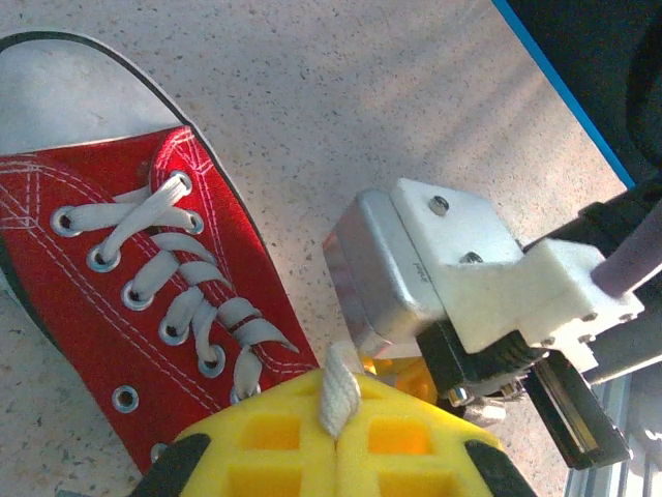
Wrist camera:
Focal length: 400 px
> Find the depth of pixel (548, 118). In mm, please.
481 millimeters
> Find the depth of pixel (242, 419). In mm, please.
69 millimeters
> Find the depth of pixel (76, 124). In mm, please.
132 millimeters
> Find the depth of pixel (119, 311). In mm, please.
120 millimeters
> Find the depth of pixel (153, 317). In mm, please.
123 millimeters
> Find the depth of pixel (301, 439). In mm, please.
63 millimeters
